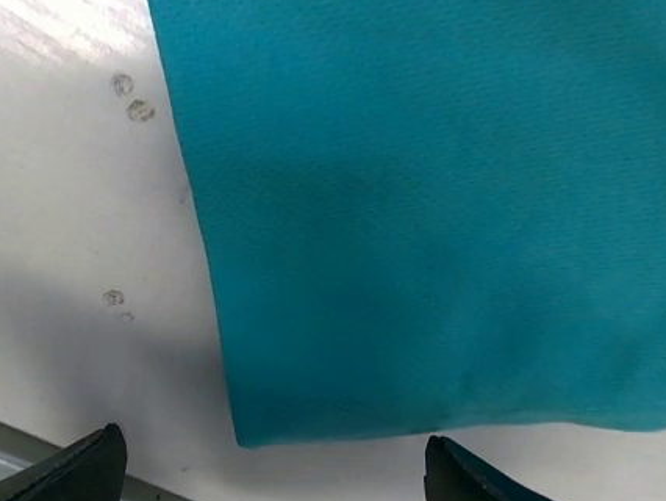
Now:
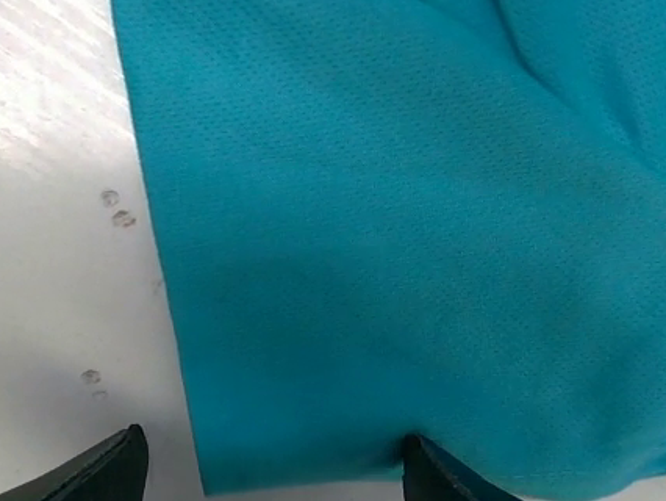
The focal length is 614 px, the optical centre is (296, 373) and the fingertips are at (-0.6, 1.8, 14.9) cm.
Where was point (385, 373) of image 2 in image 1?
[446, 292]
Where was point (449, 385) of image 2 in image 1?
[520, 306]
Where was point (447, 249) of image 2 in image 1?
[533, 144]
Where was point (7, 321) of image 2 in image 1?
[11, 236]
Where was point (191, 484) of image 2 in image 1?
[225, 419]
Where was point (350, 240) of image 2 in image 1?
[415, 133]
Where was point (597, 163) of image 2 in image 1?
out of view
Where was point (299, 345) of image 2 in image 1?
[348, 260]
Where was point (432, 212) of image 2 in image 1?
[519, 96]
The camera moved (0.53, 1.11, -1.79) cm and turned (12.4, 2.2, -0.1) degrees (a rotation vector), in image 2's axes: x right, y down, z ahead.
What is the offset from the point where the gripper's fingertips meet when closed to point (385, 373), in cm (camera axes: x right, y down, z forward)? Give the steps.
In image 1: (446, 292)
Lens distortion: small
Corrected for the turn = (446, 292) rotated by (-12.4, -2.2, 0.1) degrees = (421, 426)
Shift in y = 426 - 373 = 53 px
Pixels from centre = 426 - 373 = 53 px
Depth = (focal length * move down - pixels from centre * move ahead) / shift = (614 * 1.11 - 53 * (-1.79)) / 53 = (681.54 - (-94.87)) / 53 = 776.41 / 53 = 14.6 cm
Right of the camera = (x - centre x) * depth / focal length = (385 - 296) * 14.6 / 614 = 2.1 cm
Down from the camera = (y - centre y) * depth / focal length = (373 - 373) * 14.6 / 614 = 0.0 cm
Offset = (right, down, depth) - fingertips = (2.1, 0.0, 14.6) - (-0.6, 1.8, 14.9) = (2.7, -1.8, -0.3) cm
Between the fingers? maybe
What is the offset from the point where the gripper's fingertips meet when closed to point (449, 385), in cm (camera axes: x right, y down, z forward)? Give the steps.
In image 1: (520, 306)
Lens distortion: small
Corrected for the turn = (520, 306) rotated by (-12.4, -2.2, 0.1) degrees = (494, 440)
Shift in y = 440 - 385 = 55 px
Pixels from centre = 440 - 373 = 67 px
Depth = (focal length * move down - pixels from centre * move ahead) / shift = (614 * 1.11 - 67 * (-1.79)) / 55 = (681.54 - (-119.93)) / 55 = 801.47 / 55 = 14.6 cm
Right of the camera = (x - centre x) * depth / focal length = (449 - 296) * 14.6 / 614 = 3.6 cm
Down from the camera = (y - centre y) * depth / focal length = (385 - 373) * 14.6 / 614 = 0.3 cm
Offset = (right, down, depth) - fingertips = (3.6, 0.3, 14.6) - (-0.6, 1.8, 14.9) = (4.2, -1.5, -0.3) cm
Between the fingers? maybe
